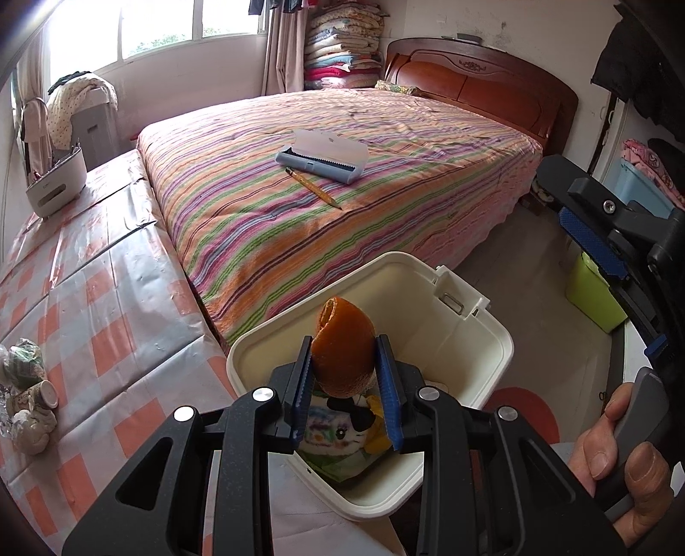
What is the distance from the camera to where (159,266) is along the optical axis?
0.837 ft

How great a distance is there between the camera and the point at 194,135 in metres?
0.62

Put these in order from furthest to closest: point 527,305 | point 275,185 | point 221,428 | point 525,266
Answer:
point 525,266 > point 527,305 > point 275,185 > point 221,428

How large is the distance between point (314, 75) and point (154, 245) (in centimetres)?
264.4

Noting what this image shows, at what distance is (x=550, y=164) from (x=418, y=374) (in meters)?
0.10

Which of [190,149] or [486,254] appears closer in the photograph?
[190,149]

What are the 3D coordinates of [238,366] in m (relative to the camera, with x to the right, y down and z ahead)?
(-0.080, 0.064, 0.182)

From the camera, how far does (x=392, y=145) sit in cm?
55.6

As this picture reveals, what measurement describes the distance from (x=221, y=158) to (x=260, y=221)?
0.29m

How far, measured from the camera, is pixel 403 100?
135.1 centimetres

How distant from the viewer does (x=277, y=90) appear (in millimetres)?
2121

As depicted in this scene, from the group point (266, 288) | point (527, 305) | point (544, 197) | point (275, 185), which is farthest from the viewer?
point (544, 197)

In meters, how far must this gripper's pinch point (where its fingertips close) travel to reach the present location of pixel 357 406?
0.16

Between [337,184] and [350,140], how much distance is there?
8.3 centimetres

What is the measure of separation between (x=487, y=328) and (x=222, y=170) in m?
0.48

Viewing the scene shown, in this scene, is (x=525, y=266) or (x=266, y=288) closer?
(x=266, y=288)

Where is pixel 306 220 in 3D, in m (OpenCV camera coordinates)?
(-0.046, -0.075, 0.317)

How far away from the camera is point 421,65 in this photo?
159.6 centimetres

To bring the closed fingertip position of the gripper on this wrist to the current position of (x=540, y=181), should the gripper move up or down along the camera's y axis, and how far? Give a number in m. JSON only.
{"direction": "up", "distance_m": 0.075}

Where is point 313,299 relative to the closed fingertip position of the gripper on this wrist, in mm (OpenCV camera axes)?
(-25, -20, 96)

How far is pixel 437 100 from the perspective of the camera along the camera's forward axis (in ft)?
5.29

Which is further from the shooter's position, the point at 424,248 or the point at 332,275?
the point at 424,248

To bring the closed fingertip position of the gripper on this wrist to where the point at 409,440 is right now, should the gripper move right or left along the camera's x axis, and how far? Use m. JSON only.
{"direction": "right", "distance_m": 0.019}

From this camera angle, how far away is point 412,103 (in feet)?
4.27

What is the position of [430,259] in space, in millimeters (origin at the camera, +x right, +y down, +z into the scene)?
(200, -50, 588)

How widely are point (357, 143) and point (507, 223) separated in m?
1.33

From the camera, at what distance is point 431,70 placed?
1.56 metres
